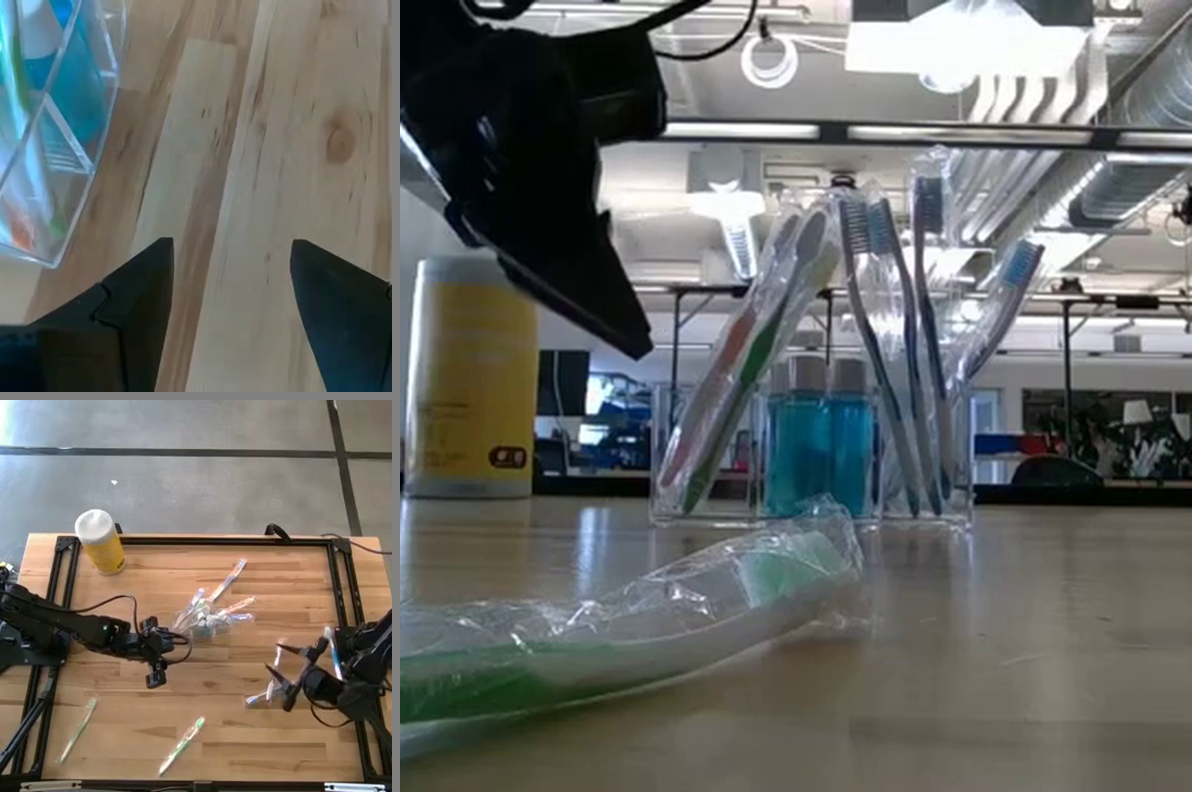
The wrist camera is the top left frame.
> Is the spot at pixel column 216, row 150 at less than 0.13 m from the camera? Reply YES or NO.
NO
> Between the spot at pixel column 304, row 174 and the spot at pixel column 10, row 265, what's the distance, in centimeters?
Close to 17.4 cm.
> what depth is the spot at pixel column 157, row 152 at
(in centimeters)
It's roughly 21.5 cm from the lens.
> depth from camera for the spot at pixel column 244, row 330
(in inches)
About 7.1 in.
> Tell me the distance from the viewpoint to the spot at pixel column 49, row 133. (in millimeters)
Maybe 165 mm.
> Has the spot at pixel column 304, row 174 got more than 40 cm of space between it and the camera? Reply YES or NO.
NO
